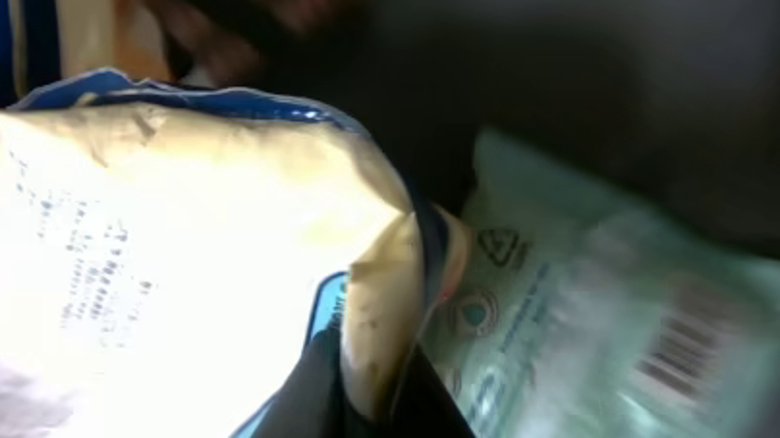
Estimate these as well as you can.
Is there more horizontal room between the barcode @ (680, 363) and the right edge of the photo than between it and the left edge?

No

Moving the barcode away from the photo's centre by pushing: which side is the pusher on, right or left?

Left

